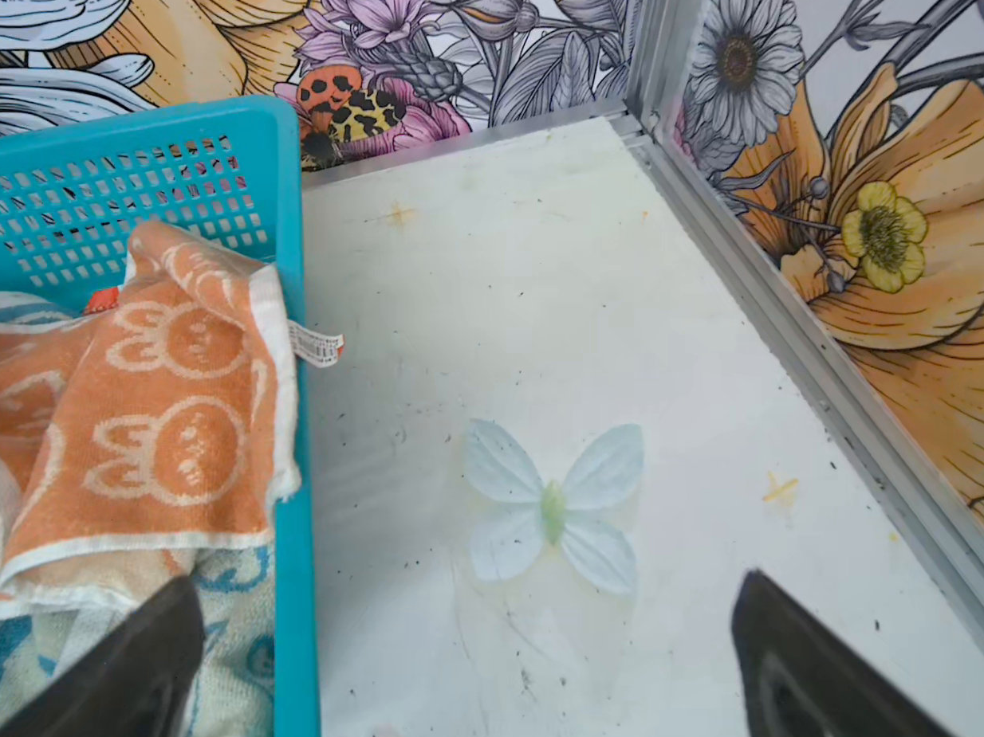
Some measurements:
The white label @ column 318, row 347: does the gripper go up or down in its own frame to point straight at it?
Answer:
Down.
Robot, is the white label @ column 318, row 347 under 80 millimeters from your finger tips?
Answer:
No.
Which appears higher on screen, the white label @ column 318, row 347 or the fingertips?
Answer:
The white label @ column 318, row 347.
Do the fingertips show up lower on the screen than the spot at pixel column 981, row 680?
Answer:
No.
